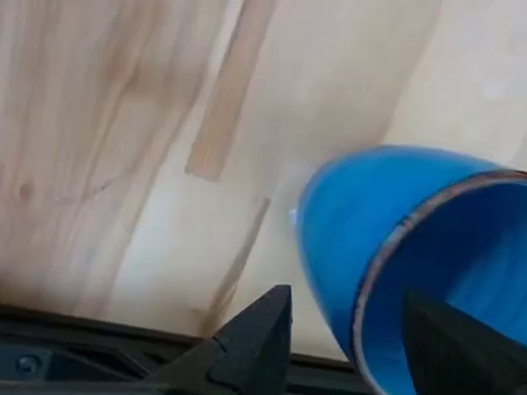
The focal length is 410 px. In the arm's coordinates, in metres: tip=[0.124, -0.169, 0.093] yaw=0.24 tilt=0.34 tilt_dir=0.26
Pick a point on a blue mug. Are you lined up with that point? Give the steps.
Blue mug: pixel (390, 227)
Spot straight below the gripper: (263, 202)
Gap right in the image: about 0.017 m
Gap up in the image: about 0.015 m (measured in the arm's xy plane; from this camera angle, the point appears below the landing spot)
Image right, in the arm's axes = (cos(yaw), sin(yaw)) = (cos(0.24), sin(0.24)) = (0.971, 0.238)
Image up, in the arm's axes = (-sin(yaw), cos(yaw)) = (-0.238, 0.971)
Move = gap right * image right + gap up * image up = 0.017 * (0.971, 0.238) + 0.015 * (-0.238, 0.971) = (0.013, 0.019) m
Goal = tip + move = (0.124, -0.169) + (0.013, 0.019) = (0.137, -0.150) m
Length of the move = sqrt(0.013^2 + 0.019^2) = 0.023 m
Lined up (within 0.02 m)? 0.023 >= 0.02, so no
